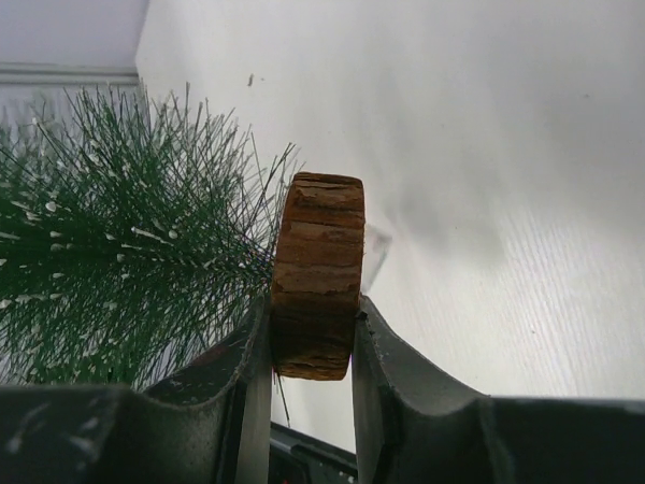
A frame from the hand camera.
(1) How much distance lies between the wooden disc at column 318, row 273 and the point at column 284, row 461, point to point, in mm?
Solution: About 538 millimetres
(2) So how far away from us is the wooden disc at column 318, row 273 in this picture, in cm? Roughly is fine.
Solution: About 13 centimetres
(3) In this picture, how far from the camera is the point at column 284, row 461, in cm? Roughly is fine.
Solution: About 57 centimetres
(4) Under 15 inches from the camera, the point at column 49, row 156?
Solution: Yes
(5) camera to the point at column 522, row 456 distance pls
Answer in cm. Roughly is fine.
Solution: About 3 centimetres
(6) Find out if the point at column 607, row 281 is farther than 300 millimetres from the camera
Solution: No
